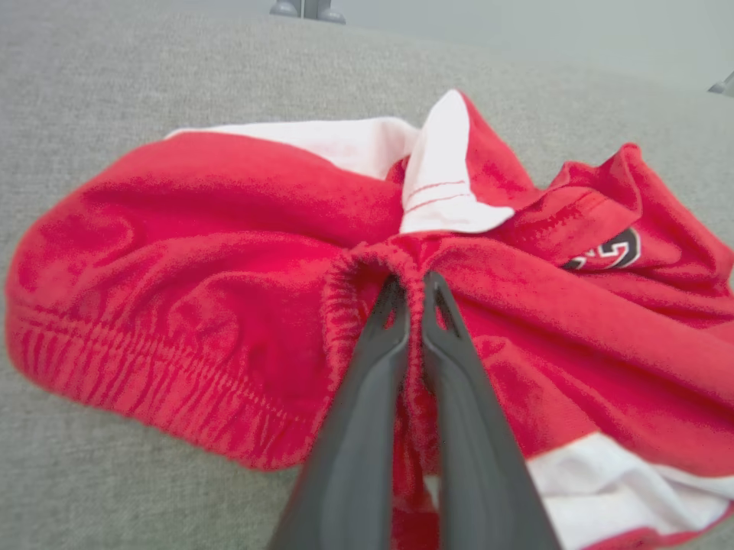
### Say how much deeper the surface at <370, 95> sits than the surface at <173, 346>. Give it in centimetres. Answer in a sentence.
With the surface at <173, 346> set to zero depth, the surface at <370, 95> sits at 9.2cm.

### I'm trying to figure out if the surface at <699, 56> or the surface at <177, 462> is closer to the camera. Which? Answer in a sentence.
Between the surface at <699, 56> and the surface at <177, 462>, the one that comes first in depth is the surface at <177, 462>.

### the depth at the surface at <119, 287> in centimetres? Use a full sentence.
The distance between the camera and the surface at <119, 287> comes out to 10.8cm.

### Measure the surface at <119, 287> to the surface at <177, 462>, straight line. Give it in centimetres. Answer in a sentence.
The distance separating the surface at <119, 287> and the surface at <177, 462> is roughly 5.0cm.

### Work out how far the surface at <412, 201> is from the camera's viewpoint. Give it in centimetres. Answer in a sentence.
The camera sees the surface at <412, 201> at a depth of 11.7cm.

